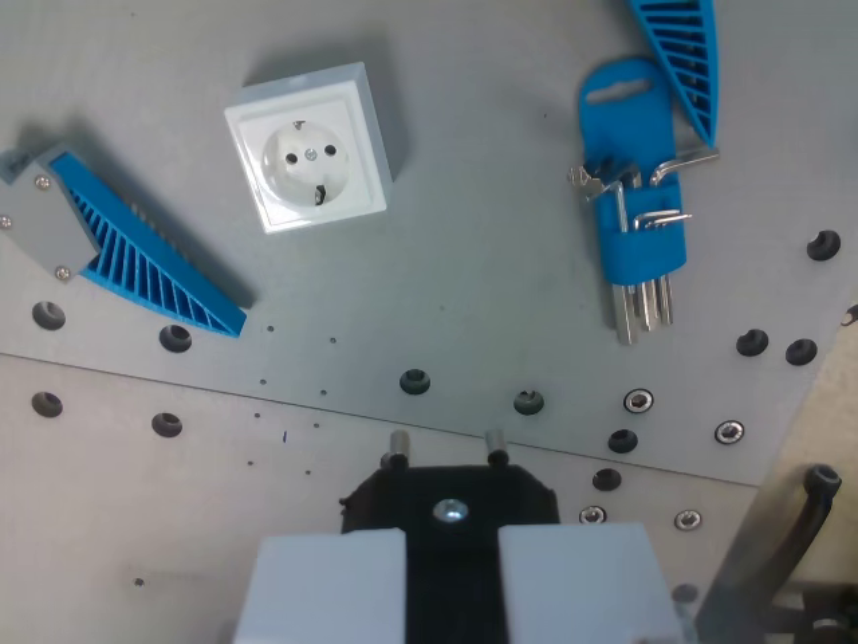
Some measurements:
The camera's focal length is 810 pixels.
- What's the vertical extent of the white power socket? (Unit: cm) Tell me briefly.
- The white power socket stands 5.1 cm high.
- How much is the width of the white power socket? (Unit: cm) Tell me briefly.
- The real width of the white power socket is roughly 6.6 cm.
